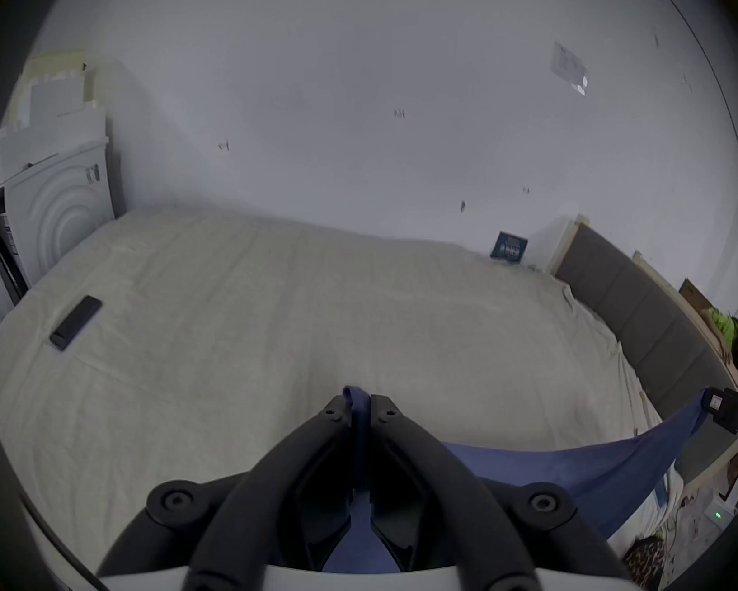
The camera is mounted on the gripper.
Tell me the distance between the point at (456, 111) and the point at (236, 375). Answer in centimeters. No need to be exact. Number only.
104
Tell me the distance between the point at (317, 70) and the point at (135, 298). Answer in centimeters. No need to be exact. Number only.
90
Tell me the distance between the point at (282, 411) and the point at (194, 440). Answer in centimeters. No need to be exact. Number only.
15
